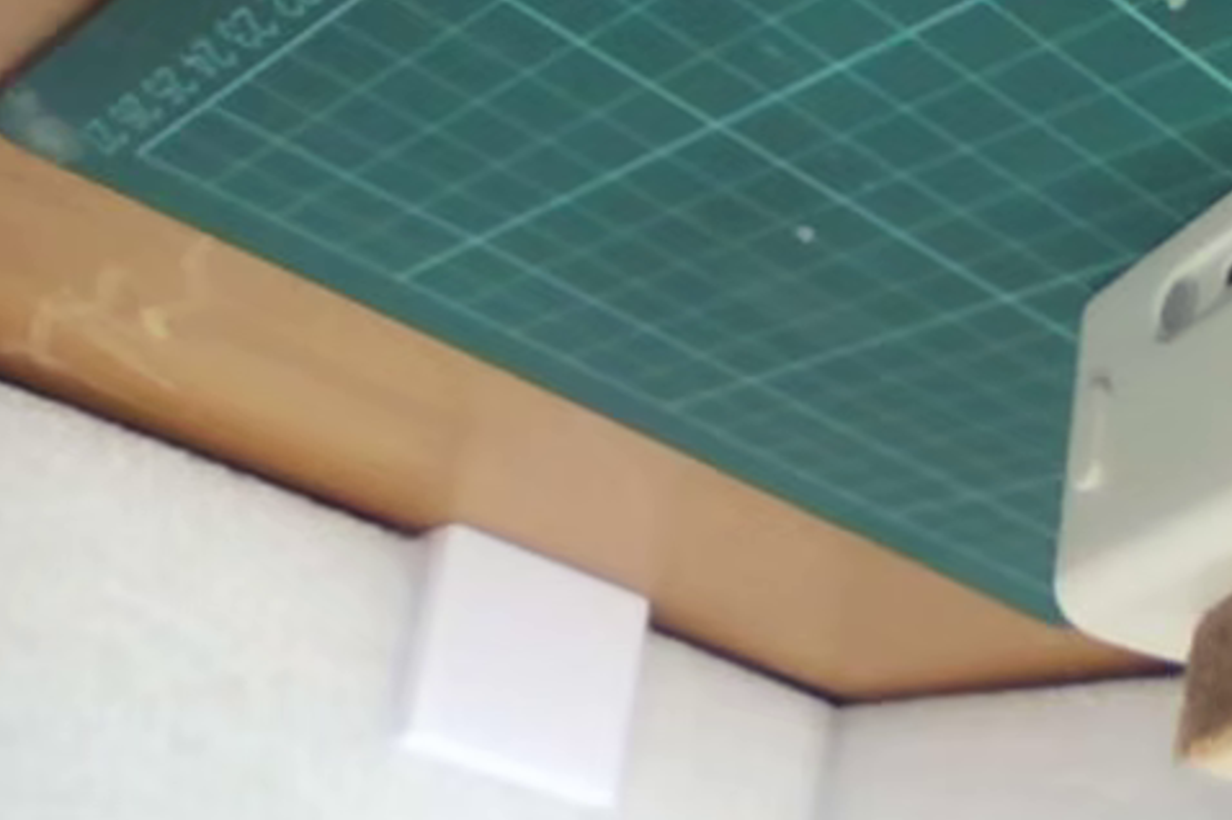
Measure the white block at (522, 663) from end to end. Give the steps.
True span ≈ 6.5 cm
Opposite edges: (502, 778), (542, 557)
Span in the image = √((542 − 502)² + (778 − 557)²) = 225 px
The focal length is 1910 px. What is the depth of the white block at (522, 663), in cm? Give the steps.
Depth = focal length × true span ÷ span in the image = 1910 × 6.5 ÷ 225 = 55.2 cm
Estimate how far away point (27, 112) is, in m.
0.365
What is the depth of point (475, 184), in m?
0.360
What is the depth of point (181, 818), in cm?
49.7
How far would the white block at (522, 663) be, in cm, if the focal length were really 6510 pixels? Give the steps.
Depth = focal length × true span ÷ span in the image = 6510 × 6.5 ÷ 225 = 188.1 cm
